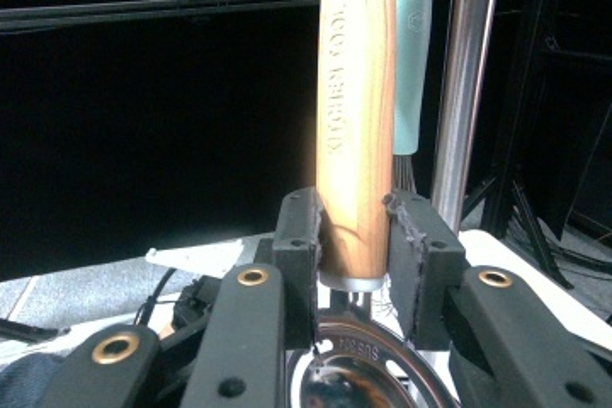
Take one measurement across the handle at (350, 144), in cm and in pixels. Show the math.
Physical size: about 2.2 cm
Endpoints: (318, 144), (391, 146)
Size in pixels = sqrt((391 - 318)^2 + (146 - 144)^2) = 73 px
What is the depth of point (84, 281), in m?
1.555
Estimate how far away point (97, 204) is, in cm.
118.1
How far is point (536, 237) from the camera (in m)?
1.382
